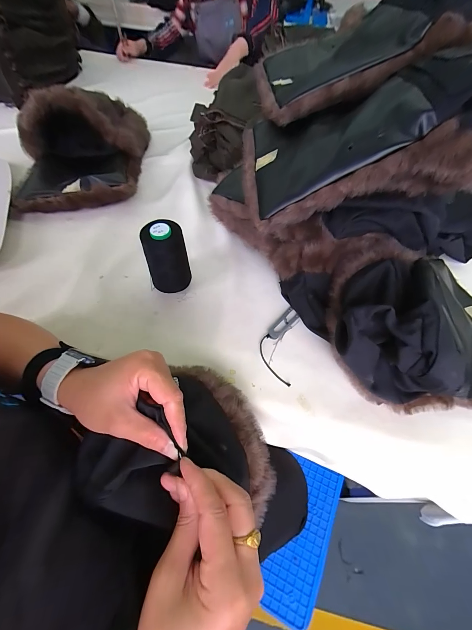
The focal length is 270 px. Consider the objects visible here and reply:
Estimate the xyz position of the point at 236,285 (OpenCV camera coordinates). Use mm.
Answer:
(0, -51, 471)

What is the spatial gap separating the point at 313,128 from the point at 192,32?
133.7 cm

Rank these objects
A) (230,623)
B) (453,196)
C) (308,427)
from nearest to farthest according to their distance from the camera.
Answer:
(230,623) < (308,427) < (453,196)

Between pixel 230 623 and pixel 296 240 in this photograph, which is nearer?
pixel 230 623

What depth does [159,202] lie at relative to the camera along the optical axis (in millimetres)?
598

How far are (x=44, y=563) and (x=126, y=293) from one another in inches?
13.43

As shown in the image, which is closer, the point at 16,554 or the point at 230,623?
the point at 230,623

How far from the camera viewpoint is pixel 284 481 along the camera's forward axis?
449mm

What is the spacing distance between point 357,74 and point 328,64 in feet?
0.40

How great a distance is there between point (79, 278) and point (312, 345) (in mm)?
400

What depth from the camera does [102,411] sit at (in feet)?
0.71

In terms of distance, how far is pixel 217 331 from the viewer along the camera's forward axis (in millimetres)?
421

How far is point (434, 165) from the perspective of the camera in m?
0.28

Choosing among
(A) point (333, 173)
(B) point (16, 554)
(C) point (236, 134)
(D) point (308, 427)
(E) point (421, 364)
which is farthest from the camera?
(C) point (236, 134)

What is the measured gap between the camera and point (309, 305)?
40.6 cm

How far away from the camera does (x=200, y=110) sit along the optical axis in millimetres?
557

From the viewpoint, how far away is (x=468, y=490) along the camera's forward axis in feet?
1.31

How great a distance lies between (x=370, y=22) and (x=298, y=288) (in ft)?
1.44

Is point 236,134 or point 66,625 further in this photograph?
point 236,134

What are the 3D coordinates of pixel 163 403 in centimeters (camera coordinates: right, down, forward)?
(-5.8, 7.1, 21.9)

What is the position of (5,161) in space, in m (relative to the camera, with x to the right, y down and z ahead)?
(-0.520, -0.346, 0.613)

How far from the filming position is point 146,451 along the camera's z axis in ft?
0.73

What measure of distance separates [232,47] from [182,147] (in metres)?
0.61
